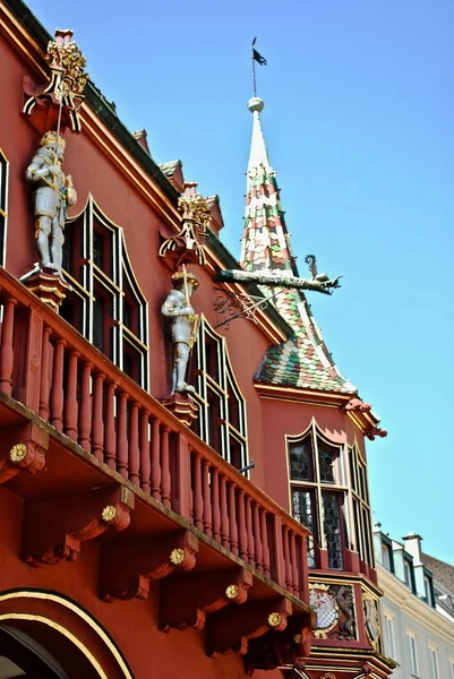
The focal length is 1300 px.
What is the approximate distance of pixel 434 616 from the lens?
37406 mm

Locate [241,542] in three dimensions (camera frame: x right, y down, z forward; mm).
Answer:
(143, 1974, 12594)

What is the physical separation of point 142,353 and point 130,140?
8.01 ft

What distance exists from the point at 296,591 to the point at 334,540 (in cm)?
356

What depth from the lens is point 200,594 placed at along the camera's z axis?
12211mm

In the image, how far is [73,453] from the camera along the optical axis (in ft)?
31.3

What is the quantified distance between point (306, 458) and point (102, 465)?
8.00 meters

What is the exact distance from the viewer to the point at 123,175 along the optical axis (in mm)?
14617

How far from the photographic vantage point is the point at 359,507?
17.9 metres

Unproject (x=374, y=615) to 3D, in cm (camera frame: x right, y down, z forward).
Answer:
(193, 362, 1702)

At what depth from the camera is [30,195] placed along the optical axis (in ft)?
40.3

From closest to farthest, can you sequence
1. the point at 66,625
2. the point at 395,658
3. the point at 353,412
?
the point at 66,625 < the point at 353,412 < the point at 395,658

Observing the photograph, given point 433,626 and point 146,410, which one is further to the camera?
point 433,626

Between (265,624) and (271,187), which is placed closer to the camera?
(265,624)

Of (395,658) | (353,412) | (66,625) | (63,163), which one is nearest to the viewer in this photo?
(66,625)

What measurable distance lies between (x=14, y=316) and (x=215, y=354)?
6970mm

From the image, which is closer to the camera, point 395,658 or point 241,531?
point 241,531

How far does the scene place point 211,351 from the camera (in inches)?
645

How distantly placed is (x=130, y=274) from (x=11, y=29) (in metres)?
3.04

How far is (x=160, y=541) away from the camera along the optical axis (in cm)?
1123

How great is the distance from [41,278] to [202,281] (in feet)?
16.0

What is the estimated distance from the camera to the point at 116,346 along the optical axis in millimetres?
13445

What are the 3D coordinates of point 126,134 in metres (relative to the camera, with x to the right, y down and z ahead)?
(-1.12, -2.29, 14.46)
